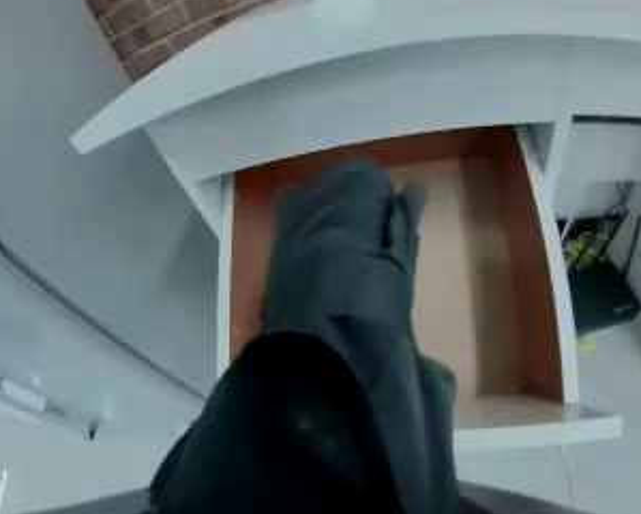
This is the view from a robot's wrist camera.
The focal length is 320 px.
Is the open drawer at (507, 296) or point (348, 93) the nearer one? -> point (348, 93)
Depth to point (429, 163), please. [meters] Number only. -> 0.388
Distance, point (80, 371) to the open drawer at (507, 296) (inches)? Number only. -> 27.9
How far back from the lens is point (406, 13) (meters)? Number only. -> 0.145
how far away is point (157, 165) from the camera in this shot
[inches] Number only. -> 27.4
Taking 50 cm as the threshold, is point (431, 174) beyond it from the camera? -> no
